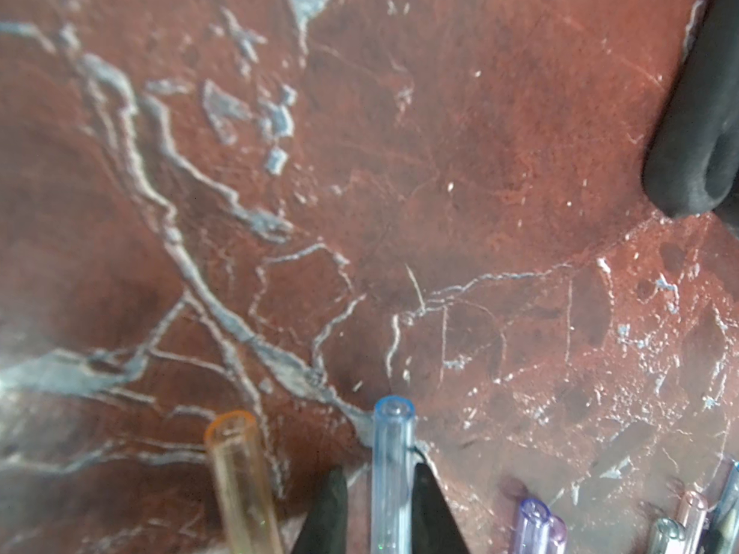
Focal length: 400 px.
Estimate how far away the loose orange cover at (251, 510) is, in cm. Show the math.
True size ~ 1.1 cm
Endpoints: (220, 517), (275, 505)
Size in the image = sqrt((275 - 220)**2 + (517 - 505)**2) = 56 px
Depth = focal length * true size / size in the image = 400 * 1.1 / 56 = 7.9 cm
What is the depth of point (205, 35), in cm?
6.7
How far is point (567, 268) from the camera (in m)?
0.118
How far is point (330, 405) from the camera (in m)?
0.092
